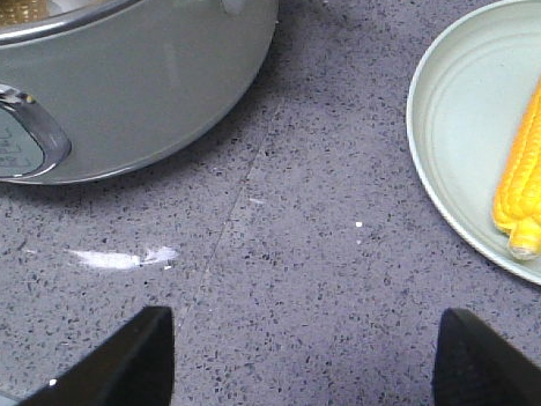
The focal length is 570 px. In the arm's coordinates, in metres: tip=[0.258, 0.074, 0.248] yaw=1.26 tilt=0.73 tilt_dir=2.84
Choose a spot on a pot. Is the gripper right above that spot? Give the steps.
Pot: at (90, 91)
Spot straight below the gripper: (303, 396)
Offset right in the picture ≈ -0.095 m
Offset up in the picture ≈ 0.119 m
Picture right, in the arm's axes = (cos(yaw), sin(yaw)) = (cos(1.26), sin(1.26)) = (0.306, 0.952)
Picture up, in the arm's axes = (-sin(yaw), cos(yaw)) = (-0.952, 0.306)
Move = offset right * picture right + offset up * picture up = -0.095 * (0.306, 0.952) + 0.119 * (-0.952, 0.306) = (-0.142, -0.054) m
Target = tip + move = (0.258, 0.074) + (-0.142, -0.054) = (0.116, 0.020) m
Length of the move = sqrt((-0.142)^2 + (-0.054)^2) = 0.152 m
Lined up (within 0.02 m)? 0.152 >= 0.02, so no
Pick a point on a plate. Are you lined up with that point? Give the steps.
Plate: at (475, 79)
Spot straight below the gripper: (303, 396)
Offset right in the picture ≈ 0.106 m
Offset up in the picture ≈ 0.194 m
Picture right, in the arm's axes = (cos(yaw), sin(yaw)) = (cos(1.26), sin(1.26)) = (0.306, 0.952)
Picture up, in the arm's axes = (-sin(yaw), cos(yaw)) = (-0.952, 0.306)
Move = offset right * picture right + offset up * picture up = 0.106 * (0.306, 0.952) + 0.194 * (-0.952, 0.306) = (-0.152, 0.160) m
Target = tip + move = (0.258, 0.074) + (-0.152, 0.160) = (0.106, 0.234) m
Length of the move = sqrt((-0.152)^2 + 0.160^2) = 0.221 m
Lined up (within 0.02 m)? 0.221 >= 0.02, so no
